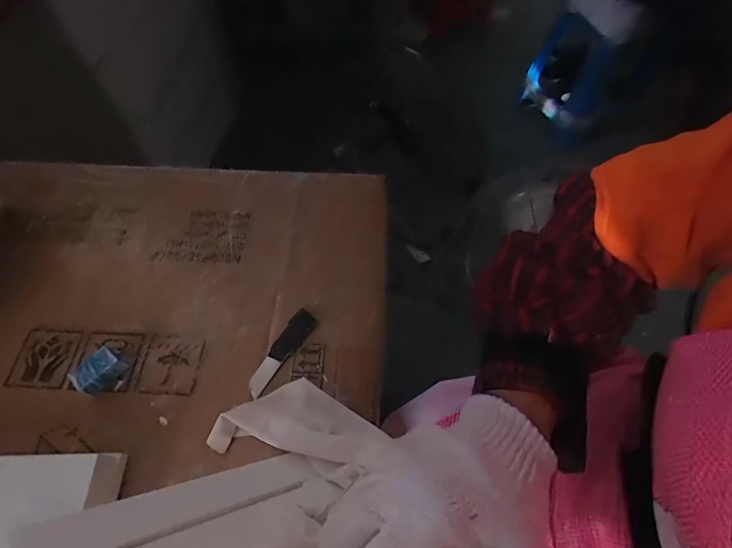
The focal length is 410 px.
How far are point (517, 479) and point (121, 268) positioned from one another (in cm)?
48.1

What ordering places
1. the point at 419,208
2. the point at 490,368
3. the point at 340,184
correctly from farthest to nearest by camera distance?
the point at 419,208
the point at 340,184
the point at 490,368

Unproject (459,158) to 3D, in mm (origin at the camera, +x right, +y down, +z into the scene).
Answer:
(321, -400, 1401)

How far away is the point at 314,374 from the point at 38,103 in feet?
2.863

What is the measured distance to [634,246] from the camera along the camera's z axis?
281mm

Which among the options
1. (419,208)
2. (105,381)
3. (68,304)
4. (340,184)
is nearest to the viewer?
(105,381)

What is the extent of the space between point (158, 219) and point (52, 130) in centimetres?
59.6

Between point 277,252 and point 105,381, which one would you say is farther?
point 277,252

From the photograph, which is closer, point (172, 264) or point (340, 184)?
point (172, 264)

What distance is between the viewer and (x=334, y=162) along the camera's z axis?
1.726 m

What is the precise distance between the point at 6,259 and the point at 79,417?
0.225 meters

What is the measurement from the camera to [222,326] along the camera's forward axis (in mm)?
447

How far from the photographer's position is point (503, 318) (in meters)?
0.296

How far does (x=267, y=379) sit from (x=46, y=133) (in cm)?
85.2

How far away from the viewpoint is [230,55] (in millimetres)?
1532

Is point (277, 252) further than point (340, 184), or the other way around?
point (340, 184)

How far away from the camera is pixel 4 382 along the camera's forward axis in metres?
0.416

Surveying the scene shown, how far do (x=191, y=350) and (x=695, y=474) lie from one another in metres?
0.423

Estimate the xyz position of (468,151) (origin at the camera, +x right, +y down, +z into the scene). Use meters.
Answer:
(0.356, -0.423, 1.403)

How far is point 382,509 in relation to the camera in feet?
0.676

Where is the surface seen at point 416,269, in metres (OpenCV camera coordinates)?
(0.170, -0.016, 1.366)

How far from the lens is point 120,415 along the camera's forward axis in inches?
15.91

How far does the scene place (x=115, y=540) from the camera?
229 millimetres
